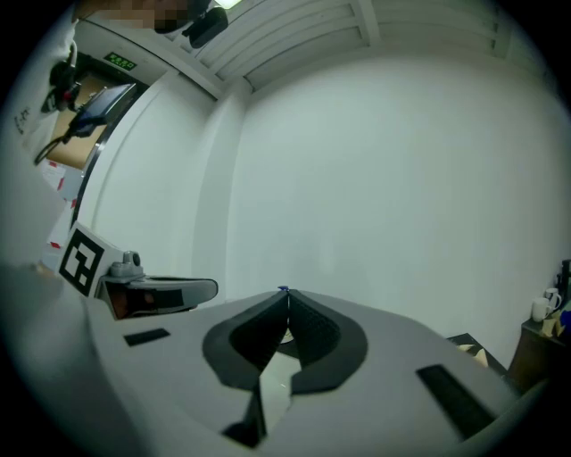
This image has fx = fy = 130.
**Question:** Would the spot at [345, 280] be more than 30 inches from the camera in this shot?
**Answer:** no

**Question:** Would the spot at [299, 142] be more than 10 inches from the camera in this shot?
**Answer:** yes

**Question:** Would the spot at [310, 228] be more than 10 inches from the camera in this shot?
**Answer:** yes

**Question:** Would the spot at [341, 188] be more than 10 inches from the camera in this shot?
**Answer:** yes

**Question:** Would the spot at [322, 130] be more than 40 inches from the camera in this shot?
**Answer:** no

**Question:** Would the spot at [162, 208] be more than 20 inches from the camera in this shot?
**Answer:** yes

